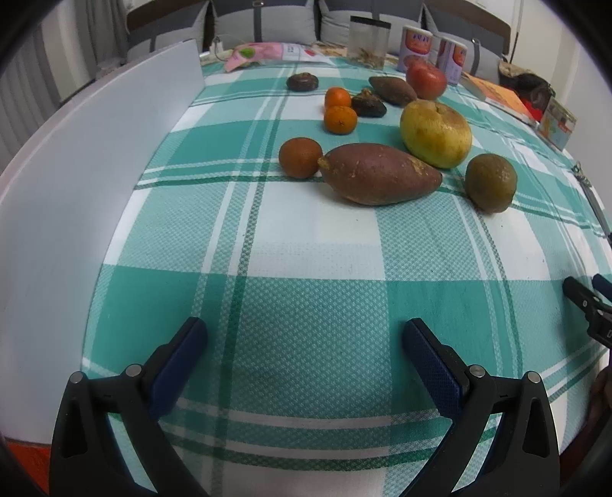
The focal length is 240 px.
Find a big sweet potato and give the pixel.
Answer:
(379, 174)

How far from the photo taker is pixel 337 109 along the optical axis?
7.36 inches

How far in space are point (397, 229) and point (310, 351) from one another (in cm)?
9.0

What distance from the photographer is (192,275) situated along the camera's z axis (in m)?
0.126

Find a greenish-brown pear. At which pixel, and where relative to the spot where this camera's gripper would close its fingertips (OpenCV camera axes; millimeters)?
[490, 182], offset (138, -86, -3)

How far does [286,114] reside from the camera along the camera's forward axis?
224 mm

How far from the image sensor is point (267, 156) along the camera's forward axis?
0.182 metres

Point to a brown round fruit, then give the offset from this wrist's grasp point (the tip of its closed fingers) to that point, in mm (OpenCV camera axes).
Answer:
(300, 158), offset (-1, -99, 20)

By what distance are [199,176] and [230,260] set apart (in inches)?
3.50

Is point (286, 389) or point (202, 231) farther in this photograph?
point (202, 231)

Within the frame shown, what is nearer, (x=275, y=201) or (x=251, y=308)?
(x=251, y=308)

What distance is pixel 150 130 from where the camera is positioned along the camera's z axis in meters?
0.184

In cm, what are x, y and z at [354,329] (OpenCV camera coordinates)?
(2.5, 3.7, 10.9)

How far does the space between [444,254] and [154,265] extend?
18.4cm

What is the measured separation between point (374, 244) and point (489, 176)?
0.109 metres

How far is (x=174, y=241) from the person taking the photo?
0.139m

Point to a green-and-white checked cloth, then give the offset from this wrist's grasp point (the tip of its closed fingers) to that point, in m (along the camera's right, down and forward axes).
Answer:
(306, 249), offset (0.002, -0.037, 0.004)

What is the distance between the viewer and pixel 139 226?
0.483 feet

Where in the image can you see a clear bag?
[369, 40]

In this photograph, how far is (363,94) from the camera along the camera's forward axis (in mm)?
209

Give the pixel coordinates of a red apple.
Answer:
(425, 79)

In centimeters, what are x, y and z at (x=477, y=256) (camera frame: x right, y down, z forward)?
(11.8, 0.2, 12.9)

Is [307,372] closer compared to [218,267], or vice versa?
[307,372]
